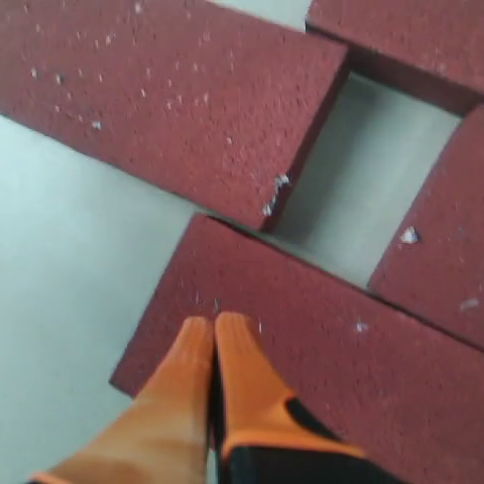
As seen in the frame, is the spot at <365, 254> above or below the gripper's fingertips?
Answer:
The spot at <365, 254> appears above the gripper's fingertips in the frame.
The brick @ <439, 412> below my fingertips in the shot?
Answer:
Yes.
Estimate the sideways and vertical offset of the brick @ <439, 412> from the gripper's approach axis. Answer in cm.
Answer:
The gripper should go 11.4 cm to the right and 11.0 cm down.
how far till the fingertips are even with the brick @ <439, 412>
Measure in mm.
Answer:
About 104 mm along the axis.
